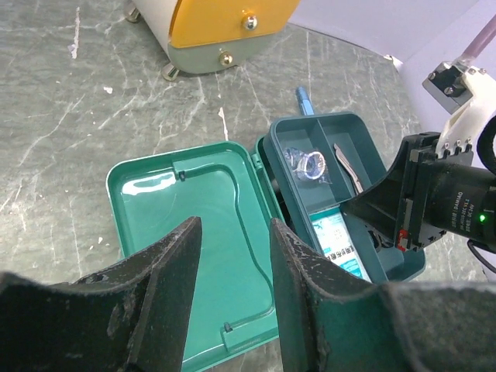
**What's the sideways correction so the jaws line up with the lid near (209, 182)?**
For the lid near (209, 182): 4.6 cm to the left.

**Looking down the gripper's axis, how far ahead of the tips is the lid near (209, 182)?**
Still 15.0 cm.

